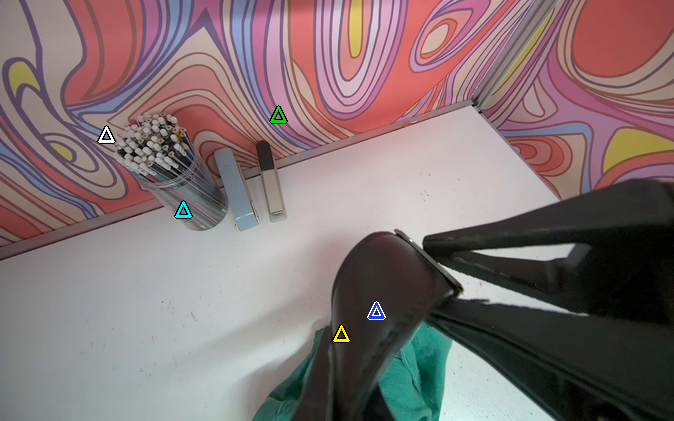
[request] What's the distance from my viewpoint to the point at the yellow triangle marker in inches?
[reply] Maybe 3.2 inches.
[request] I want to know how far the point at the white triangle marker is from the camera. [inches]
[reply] It's roughly 13.8 inches from the lens.
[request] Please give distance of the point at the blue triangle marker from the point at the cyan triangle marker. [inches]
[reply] I'd say 15.6 inches.
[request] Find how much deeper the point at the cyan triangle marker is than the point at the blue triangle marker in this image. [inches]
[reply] I'd say 11.8 inches.
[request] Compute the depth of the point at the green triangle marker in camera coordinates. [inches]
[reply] That's 18.4 inches.
